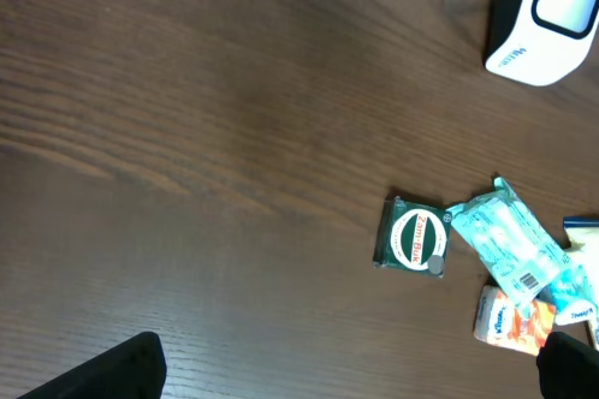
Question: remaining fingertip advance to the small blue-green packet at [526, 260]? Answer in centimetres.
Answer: 24.7 cm

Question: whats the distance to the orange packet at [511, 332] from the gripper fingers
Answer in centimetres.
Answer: 33.6 cm

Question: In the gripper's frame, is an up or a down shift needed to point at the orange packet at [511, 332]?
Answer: Down

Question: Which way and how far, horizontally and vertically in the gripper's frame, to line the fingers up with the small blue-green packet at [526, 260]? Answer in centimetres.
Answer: 17.1 cm right, then 12.9 cm down

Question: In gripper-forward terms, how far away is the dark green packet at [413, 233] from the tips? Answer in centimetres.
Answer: 24.4 cm

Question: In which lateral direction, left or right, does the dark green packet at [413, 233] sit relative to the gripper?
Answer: Right

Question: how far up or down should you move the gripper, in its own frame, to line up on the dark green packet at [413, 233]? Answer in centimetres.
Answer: 9.9 cm down

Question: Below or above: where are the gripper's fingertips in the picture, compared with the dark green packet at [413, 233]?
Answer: Below

